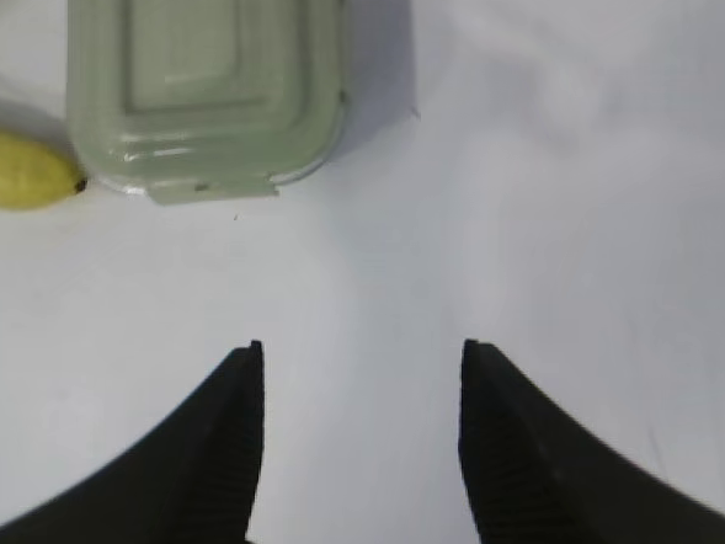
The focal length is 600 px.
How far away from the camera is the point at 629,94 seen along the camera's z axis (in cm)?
27.2

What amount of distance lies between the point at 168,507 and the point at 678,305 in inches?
9.92

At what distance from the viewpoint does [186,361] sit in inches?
10.75

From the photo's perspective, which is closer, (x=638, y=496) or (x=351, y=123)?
(x=638, y=496)

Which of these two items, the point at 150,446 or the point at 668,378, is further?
the point at 668,378

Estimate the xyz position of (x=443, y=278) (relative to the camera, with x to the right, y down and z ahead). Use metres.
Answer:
(0.036, 0.003, 0.270)

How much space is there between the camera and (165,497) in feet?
0.231

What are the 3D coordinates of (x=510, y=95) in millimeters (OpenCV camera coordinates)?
(68, -81, 275)

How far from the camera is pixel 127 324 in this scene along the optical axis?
276 millimetres

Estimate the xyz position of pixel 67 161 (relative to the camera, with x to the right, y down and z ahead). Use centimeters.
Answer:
(-13.1, -4.9, 27.0)

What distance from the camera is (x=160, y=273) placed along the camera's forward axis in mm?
277

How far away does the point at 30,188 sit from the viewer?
25.8cm

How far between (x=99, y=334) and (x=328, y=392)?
0.351 feet

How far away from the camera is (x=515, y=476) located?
87mm

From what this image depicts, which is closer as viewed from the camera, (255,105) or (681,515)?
(681,515)

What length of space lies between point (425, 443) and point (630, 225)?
0.132m

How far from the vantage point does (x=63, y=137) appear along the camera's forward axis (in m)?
0.284

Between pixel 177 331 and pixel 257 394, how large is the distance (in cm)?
17.5

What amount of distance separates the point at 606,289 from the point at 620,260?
1.5 cm

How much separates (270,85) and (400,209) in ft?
0.282

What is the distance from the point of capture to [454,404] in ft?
0.872
